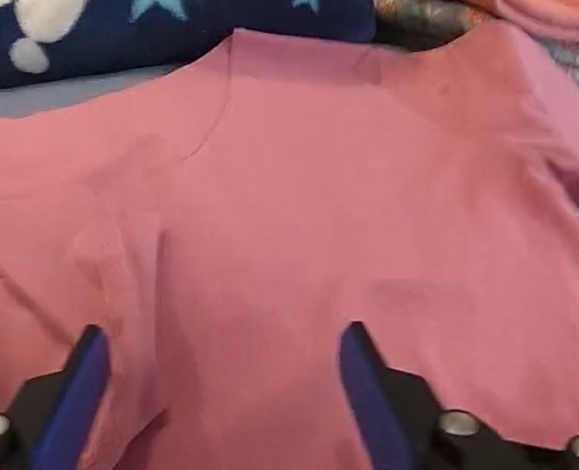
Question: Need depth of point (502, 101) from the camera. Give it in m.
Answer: Roughly 0.259 m.

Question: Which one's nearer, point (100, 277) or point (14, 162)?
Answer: Closer: point (100, 277)

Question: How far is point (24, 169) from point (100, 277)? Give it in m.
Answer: Best guess: 0.083 m.

